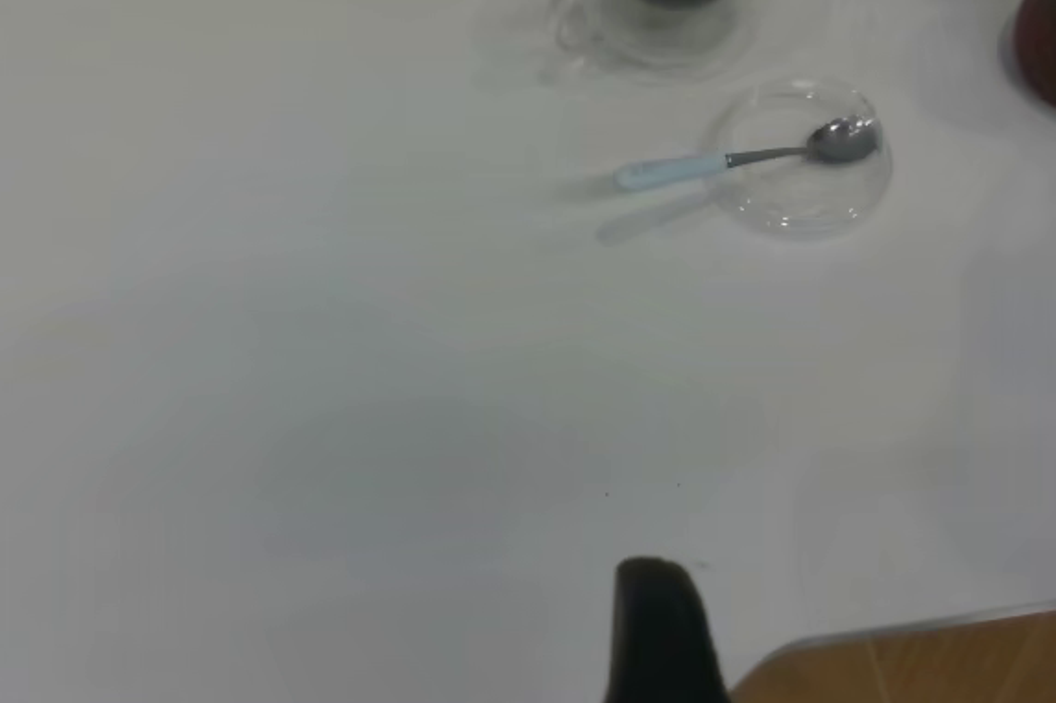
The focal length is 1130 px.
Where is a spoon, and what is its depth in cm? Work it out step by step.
Pixel: (848, 139)
Endpoints: (623, 189), (879, 133)
Apparent span = √((879 - 623)² + (189 - 133)²) = 262 px
Physical span ≈ 12.8 cm
Distance from the camera = focal length · physical span / apparent span = 1130 · 12.8 / 262 = 55.2 cm
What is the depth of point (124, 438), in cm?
50.9
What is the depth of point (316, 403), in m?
0.513
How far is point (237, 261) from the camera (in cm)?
54.7
